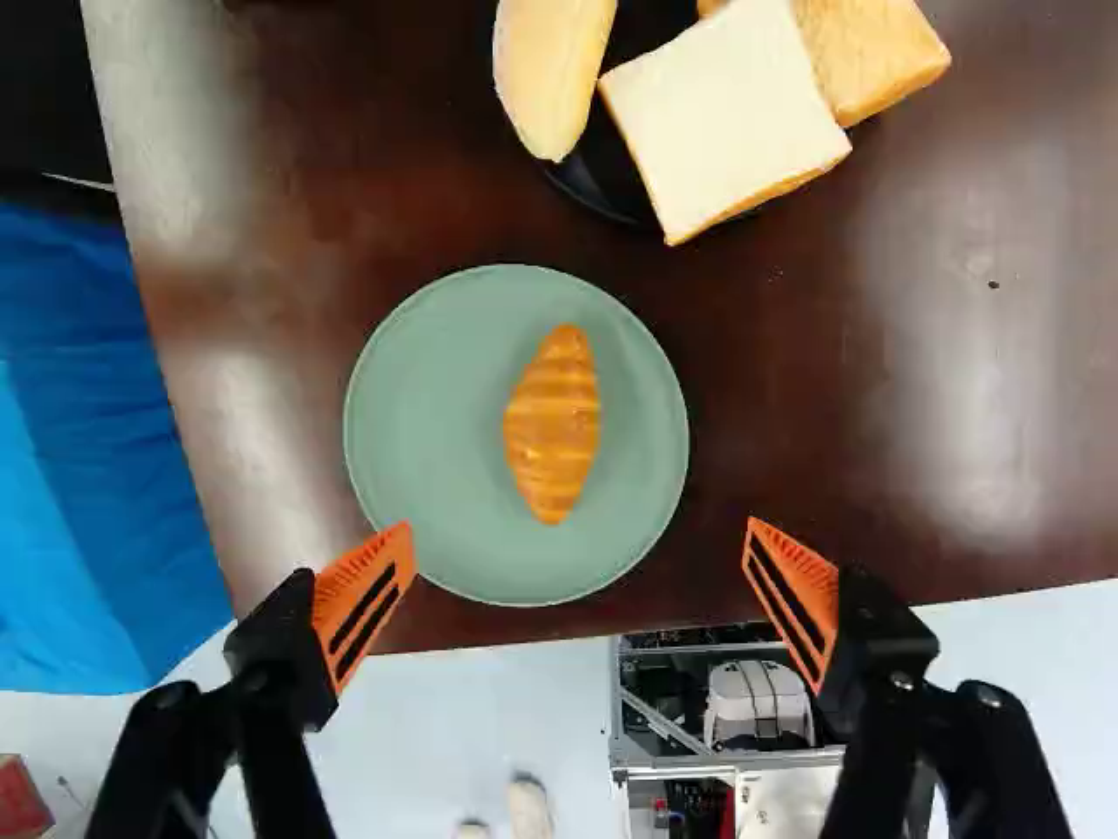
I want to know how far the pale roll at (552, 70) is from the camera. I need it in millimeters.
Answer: 225 mm
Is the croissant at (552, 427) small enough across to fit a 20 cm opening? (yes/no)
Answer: yes
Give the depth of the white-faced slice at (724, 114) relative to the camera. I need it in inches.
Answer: 9.3 in
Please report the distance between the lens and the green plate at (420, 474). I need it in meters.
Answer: 0.324 m
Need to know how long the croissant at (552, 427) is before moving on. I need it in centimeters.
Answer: 13.8 cm
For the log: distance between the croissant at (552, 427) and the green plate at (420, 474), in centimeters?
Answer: 12.3 cm
